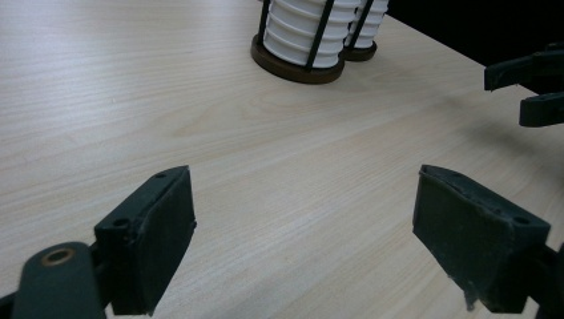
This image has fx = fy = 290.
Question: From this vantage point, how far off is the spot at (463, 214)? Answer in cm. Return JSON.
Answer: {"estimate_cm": 7.6}

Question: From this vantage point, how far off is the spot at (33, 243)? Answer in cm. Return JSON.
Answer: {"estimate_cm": 13.0}

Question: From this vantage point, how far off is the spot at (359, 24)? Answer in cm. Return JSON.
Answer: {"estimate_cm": 33.7}

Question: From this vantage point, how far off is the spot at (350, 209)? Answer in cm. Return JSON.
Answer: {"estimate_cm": 18.9}

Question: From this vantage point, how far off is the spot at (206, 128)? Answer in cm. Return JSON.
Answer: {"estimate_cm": 21.5}

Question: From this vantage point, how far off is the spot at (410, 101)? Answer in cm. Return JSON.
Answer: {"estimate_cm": 32.3}

